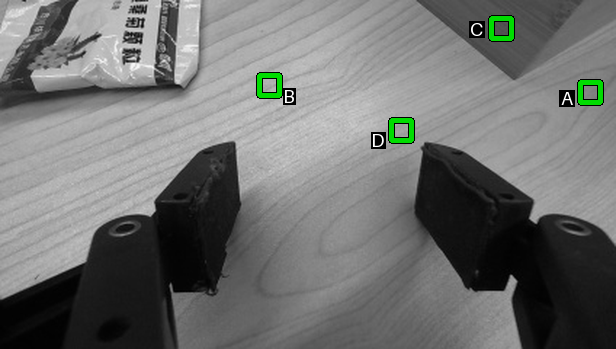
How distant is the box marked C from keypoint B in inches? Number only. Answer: 3.7
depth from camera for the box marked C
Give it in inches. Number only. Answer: 4.9
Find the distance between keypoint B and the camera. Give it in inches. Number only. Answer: 5.0
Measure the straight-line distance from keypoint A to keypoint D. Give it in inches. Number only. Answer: 3.2
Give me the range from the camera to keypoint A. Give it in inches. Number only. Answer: 5.0
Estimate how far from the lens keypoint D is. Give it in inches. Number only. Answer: 4.7
